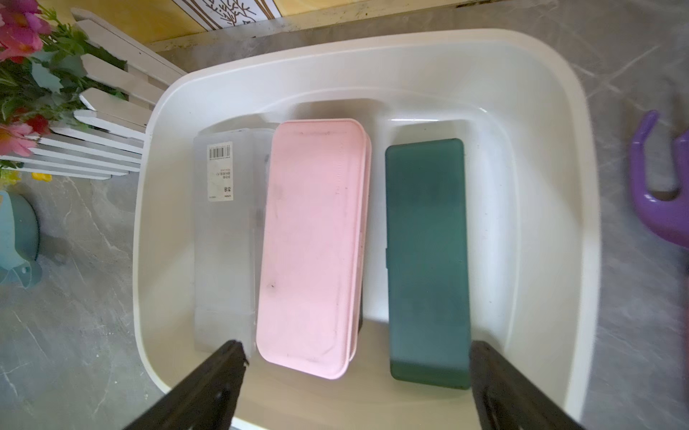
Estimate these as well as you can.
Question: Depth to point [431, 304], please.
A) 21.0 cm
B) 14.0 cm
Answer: A)

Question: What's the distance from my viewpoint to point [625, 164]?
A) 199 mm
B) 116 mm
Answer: A)

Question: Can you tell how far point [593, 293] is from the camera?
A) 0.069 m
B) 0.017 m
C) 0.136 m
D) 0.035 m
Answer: C)

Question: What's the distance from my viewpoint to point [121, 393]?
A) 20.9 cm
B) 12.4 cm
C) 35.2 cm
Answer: C)

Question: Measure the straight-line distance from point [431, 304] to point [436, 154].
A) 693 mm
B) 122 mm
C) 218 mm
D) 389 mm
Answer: B)

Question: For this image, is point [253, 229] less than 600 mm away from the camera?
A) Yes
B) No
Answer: A)

